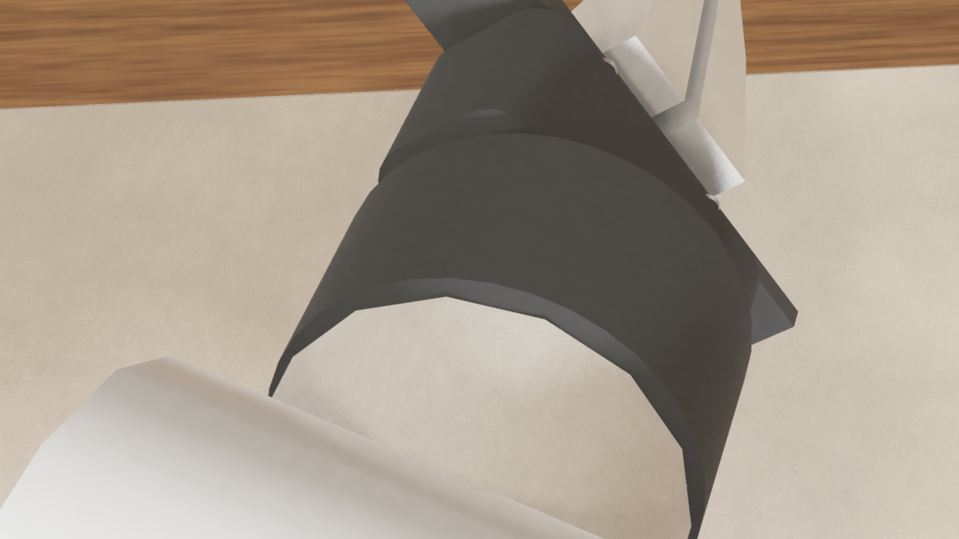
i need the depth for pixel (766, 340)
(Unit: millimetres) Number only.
683
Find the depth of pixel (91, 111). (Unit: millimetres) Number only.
719
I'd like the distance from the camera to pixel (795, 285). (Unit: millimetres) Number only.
692
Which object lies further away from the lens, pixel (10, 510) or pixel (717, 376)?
pixel (717, 376)
